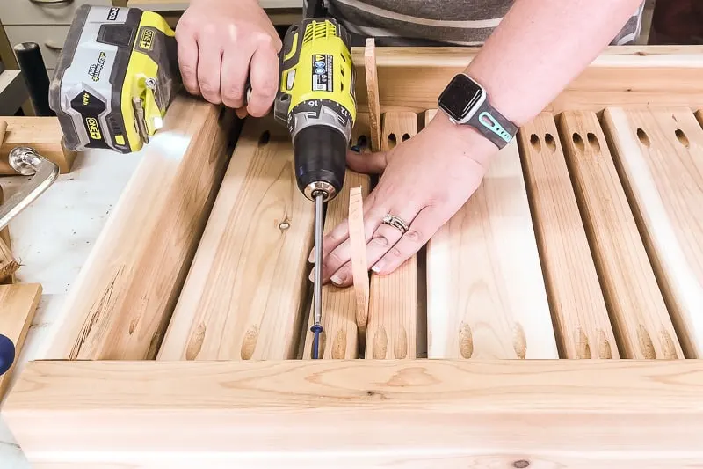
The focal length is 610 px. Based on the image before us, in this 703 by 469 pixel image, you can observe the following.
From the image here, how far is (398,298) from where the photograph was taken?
2.14ft

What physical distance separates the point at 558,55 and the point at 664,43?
1620 mm

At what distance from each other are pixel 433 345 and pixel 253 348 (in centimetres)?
18

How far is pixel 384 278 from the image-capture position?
0.68 m

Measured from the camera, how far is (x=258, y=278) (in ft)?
2.22

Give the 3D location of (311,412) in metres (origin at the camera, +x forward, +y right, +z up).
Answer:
(0.46, -0.03, -0.13)

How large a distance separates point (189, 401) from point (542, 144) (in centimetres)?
59

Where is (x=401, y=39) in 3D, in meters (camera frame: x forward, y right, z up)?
(1.01, 0.08, 0.32)

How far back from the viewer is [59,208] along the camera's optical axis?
0.91 metres

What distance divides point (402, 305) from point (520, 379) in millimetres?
195

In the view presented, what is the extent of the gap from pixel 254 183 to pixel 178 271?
17 cm

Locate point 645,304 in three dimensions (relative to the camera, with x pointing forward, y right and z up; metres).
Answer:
(0.61, 0.30, -0.07)

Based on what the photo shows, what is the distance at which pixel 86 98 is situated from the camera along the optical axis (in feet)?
2.39

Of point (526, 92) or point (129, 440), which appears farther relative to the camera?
point (526, 92)

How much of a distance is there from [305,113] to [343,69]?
0.31 ft

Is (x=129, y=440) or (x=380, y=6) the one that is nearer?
(x=129, y=440)

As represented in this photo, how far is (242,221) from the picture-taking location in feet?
2.45

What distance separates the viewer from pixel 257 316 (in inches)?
25.0

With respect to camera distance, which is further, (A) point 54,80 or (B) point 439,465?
(A) point 54,80

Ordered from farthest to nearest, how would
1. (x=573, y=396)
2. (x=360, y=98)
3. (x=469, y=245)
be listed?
(x=360, y=98) → (x=469, y=245) → (x=573, y=396)

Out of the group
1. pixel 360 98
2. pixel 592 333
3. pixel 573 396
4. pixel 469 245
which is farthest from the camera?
pixel 360 98

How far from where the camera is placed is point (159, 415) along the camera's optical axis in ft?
1.51

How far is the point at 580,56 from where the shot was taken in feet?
2.23
